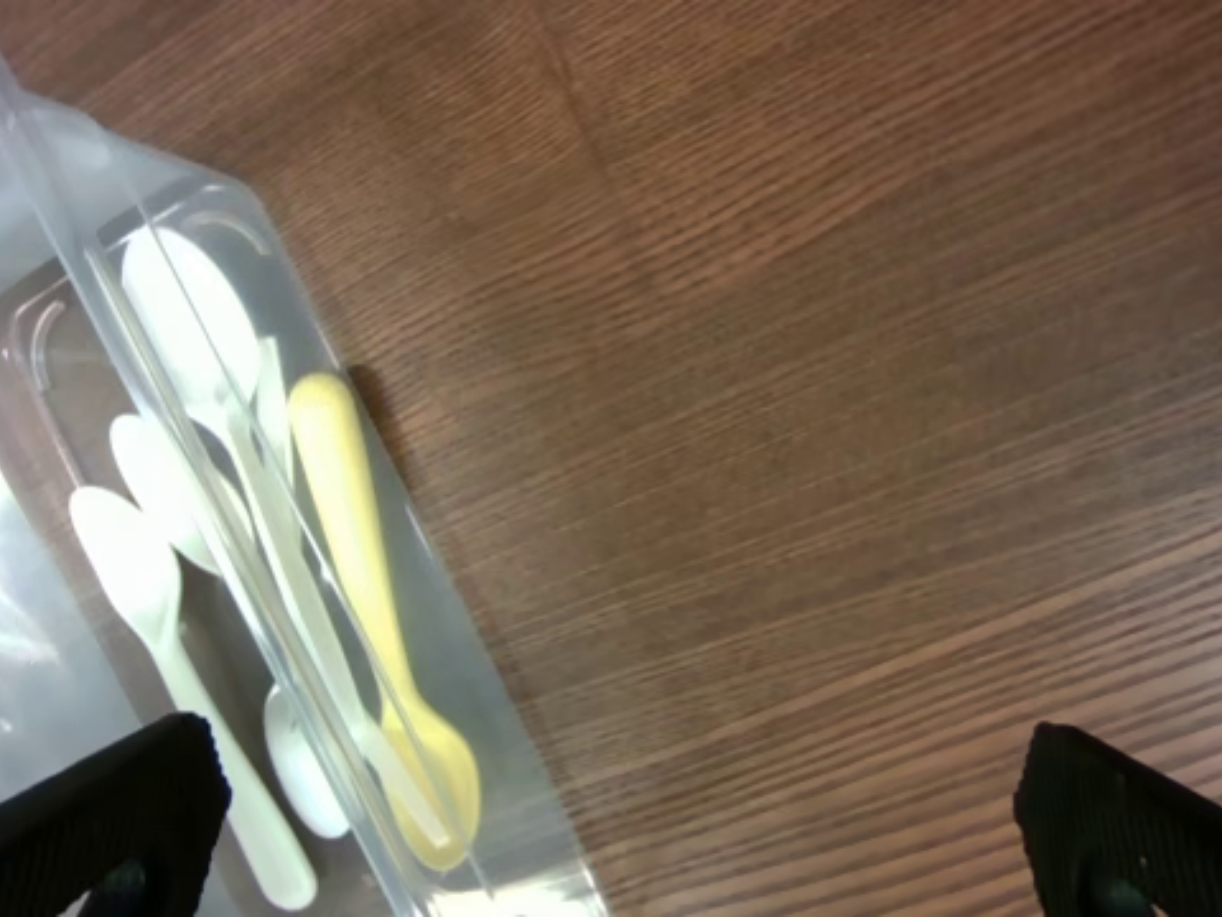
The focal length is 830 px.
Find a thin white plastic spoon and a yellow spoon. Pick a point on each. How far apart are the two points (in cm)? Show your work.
Thin white plastic spoon: at (204, 345), depth ≈ 24.7 cm
Yellow spoon: at (324, 416), depth ≈ 24.7 cm
Offset in the image plane ≈ 4.2 cm
Depth offset = 24.7 - 24.7 = 0.0 cm
Distance = sqrt(offset in the image plane^2 + depth offset^2) = sqrt(4.2^2 + 0.0^2) = 4.2 cm
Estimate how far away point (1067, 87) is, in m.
0.21
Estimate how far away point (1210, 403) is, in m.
0.22
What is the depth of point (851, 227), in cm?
22.8
